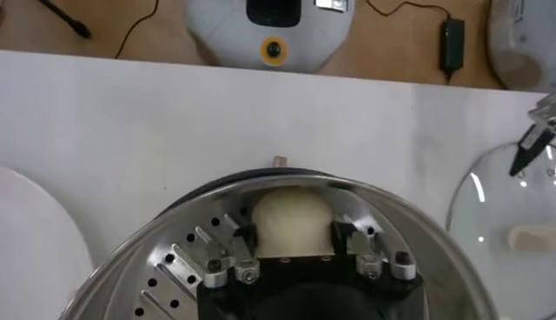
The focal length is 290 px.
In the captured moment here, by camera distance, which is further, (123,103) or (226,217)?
(123,103)

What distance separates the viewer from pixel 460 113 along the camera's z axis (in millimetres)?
439

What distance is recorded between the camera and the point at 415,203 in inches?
16.79

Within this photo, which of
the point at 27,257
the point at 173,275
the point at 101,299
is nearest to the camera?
the point at 101,299

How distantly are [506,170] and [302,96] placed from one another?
34.4 centimetres

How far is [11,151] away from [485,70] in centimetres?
160.6

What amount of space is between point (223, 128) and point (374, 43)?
1.030 meters

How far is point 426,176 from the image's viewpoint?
429 millimetres

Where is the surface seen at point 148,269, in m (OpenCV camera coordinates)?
(-0.105, 0.082, 0.226)

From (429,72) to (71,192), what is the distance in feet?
4.389

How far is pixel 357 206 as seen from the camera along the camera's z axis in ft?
0.835

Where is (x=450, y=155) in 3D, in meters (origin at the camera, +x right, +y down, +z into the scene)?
(0.261, -0.015, 0.437)

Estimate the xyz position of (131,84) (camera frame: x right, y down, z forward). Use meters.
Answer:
(-0.185, -0.100, 0.355)

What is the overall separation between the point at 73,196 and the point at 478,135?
581mm

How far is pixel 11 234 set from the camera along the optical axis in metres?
0.337

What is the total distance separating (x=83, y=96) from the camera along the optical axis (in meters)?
0.346

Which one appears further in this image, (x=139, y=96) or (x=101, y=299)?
(x=139, y=96)

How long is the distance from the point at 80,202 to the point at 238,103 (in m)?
0.233

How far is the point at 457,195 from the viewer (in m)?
0.432

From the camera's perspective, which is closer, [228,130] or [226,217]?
[226,217]

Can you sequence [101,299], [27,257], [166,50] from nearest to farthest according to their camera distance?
[101,299], [27,257], [166,50]

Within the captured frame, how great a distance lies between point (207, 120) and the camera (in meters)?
0.374

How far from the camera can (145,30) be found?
1.072 m
